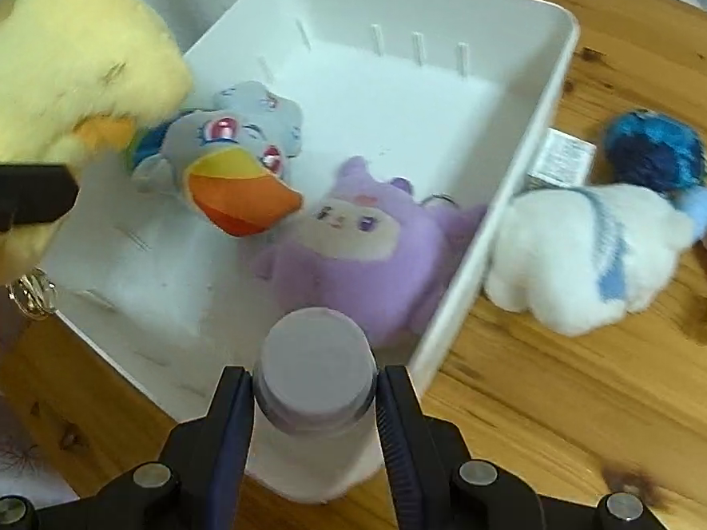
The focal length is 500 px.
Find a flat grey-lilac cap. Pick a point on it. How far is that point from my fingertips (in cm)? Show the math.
Where the fingertips would meet: pixel (319, 388), depth ≈ 12.9 cm
Flat grey-lilac cap: pixel (315, 368), depth ≈ 11.1 cm
Forward = object depth - fingertip depth = 11.1 - 12.9 = -1.8 cm
Right of the fingertips ≈ -0.1 cm
Down from the fingertips ≈ -1.0 cm
Distance = √(forward² + right² + down²) = √((-1.8)² + (-0.1)² + (-1.0)²) = 2.1 cm
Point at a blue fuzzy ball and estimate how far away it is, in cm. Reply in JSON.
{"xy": [656, 148], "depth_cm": 24.2}
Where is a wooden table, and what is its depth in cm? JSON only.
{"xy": [668, 408], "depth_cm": 21.1}
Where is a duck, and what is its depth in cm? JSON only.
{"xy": [61, 88], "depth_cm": 12.1}
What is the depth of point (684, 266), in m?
0.242
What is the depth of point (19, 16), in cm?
11.2
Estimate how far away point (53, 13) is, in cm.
11.5
